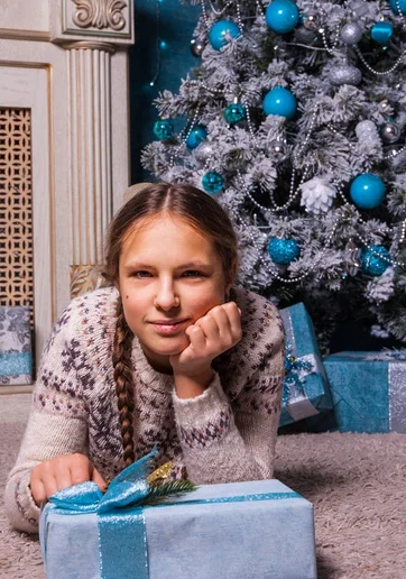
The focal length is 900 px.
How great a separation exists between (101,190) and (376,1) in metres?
0.90

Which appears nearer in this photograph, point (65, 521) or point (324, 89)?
point (65, 521)

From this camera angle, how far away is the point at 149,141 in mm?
2863

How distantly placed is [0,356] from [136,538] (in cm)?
163

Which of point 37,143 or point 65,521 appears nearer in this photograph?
point 65,521

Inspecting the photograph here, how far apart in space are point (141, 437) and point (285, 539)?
0.31m

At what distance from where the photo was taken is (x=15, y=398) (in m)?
2.48

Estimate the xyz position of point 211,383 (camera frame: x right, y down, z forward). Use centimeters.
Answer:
(1, 12, 113)

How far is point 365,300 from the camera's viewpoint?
2.40 meters

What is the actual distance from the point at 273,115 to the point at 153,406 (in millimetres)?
1211

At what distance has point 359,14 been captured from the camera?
2254mm

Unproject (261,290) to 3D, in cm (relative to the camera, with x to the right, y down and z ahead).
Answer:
(15, 0, 230)

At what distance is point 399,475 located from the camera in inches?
64.2

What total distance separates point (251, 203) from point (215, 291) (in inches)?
50.2

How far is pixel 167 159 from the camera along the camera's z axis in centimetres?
249

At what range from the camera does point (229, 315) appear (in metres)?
1.08

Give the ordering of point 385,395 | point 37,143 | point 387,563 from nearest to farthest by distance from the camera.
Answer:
point 387,563 → point 385,395 → point 37,143

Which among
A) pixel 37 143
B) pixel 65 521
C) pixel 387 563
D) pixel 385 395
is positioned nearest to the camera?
pixel 65 521

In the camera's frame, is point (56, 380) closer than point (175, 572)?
No

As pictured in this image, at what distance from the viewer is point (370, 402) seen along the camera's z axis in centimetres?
213

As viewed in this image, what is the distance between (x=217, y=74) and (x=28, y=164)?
2.03ft

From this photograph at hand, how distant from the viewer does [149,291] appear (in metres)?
1.07

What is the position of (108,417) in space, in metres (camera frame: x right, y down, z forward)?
(-0.13, 0.17, 1.20)
